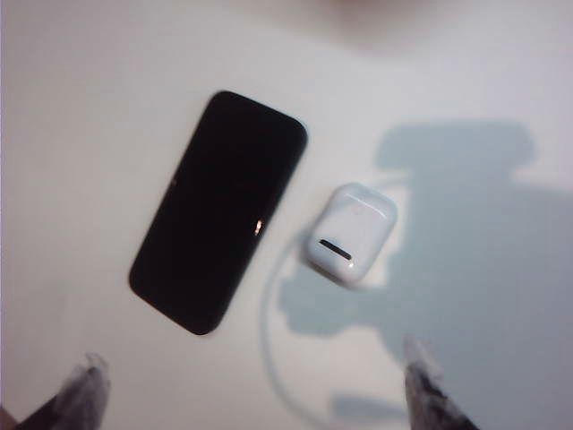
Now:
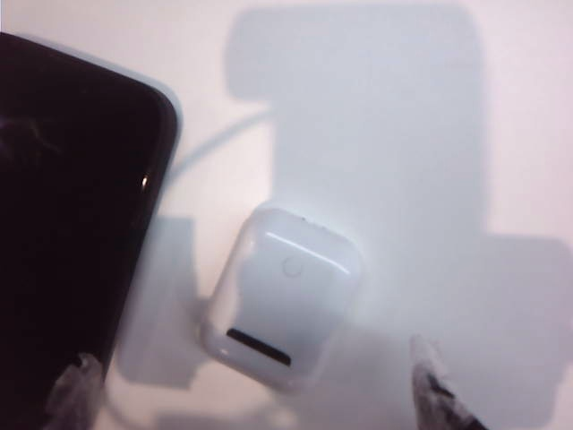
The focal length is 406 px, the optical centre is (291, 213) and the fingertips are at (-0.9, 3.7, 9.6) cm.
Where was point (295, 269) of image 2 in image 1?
[359, 212]
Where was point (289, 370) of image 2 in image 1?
[349, 262]
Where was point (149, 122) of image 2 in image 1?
[293, 137]
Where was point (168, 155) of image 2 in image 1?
[299, 155]
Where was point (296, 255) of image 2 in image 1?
[361, 205]
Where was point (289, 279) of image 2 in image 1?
[354, 216]
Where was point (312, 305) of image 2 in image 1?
[365, 230]
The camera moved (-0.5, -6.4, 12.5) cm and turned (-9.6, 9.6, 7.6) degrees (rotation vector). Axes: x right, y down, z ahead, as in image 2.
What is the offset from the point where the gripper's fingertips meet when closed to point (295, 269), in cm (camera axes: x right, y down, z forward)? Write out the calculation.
Same point in image 1: (359, 212)
Lens distortion: small
Corrected for the turn = (359, 212) rotated by (9.6, -9.6, -7.6) degrees = (286, 139)
Disparity in y = 139 − 269 = -130 px
Pixels from centre = 139 − 213 = -74 px
Depth = (focal length × move down − pixels from centre × move ahead) ÷ disparity = (406 × (-6.4) − (-74) × 12.5) ÷ (-130) = (-2598.4 − (-925)) ÷ (-130) = -1673.4 ÷ (-130) = 12.9 cm
Right of the camera = (x − centre x) × depth ÷ focal length = (295 − 291) × 12.9 ÷ 406 = 0.1 cm
Down from the camera = (y − centre y) × depth ÷ focal length = (269 − 213) × 12.9 ÷ 406 = 1.8 cm
From the fingertips = (right, down, depth) − fingertips = (0.1, 1.8, 12.9) − (-0.9, 3.7, 9.6) = (1.0, -1.9, 3.3) cm
Would the fingertips close on that exact spot? no
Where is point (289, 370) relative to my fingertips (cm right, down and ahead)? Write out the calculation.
Same point in image 1: (349, 262)
Lens distortion: small
Corrected for the turn = (349, 262) rotated by (9.6, -9.6, -7.6) degrees = (282, 190)
Disparity in y = 190 − 370 = -180 px
Pixels from centre = 190 − 213 = -23 px
Depth = (focal length × move down − pixels from centre × move ahead) ÷ disparity = (406 × (-6.4) − (-23) × 12.5) ÷ (-180) = (-2598.4 − (-287.5)) ÷ (-180) = -2310.9 ÷ (-180) = 12.8 cm
Right of the camera = (x − centre x) × depth ÷ focal length = (289 − 291) × 12.8 ÷ 406 = -0.1 cm
Down from the camera = (y − centre y) × depth ÷ focal length = (370 − 213) × 12.8 ÷ 406 = 4.9 cm
From the fingertips = (right, down, depth) − fingertips = (-0.1, 4.9, 12.8) − (-0.9, 3.7, 9.6) = (0.8, 1.2, 3.2) cm
Would the fingertips close on that exact spot? no
